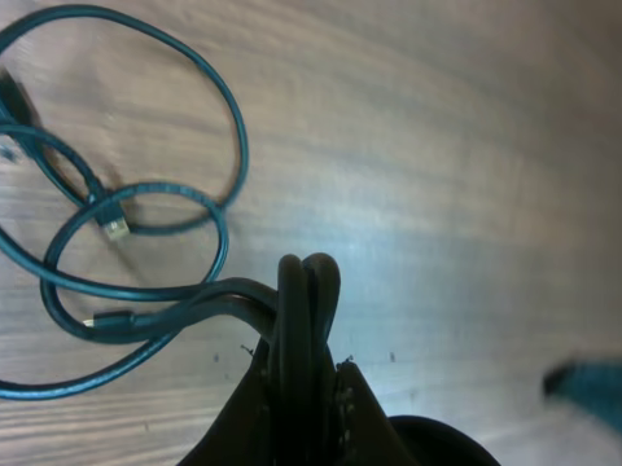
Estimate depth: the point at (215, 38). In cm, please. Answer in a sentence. Along the camera's viewing axis, the point at (215, 38) is 27.7 cm out.
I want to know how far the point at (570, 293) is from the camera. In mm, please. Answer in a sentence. The point at (570, 293) is at a depth of 567 mm.
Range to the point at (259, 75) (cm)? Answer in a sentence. The point at (259, 75) is at a depth of 29.7 cm.
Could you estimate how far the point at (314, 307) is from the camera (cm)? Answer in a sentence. Measured from the camera, the point at (314, 307) is 8.9 cm away.
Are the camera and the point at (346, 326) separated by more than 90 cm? No.
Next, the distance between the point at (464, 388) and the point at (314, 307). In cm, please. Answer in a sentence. Measured point to point, the point at (464, 388) and the point at (314, 307) are 43.5 cm apart.
